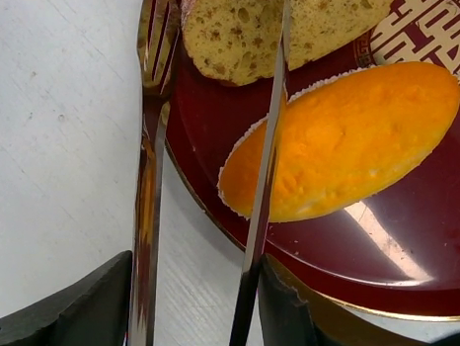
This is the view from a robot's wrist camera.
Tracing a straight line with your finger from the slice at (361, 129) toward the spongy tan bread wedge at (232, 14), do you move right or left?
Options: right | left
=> left
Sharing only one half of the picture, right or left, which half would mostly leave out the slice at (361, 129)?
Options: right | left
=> left
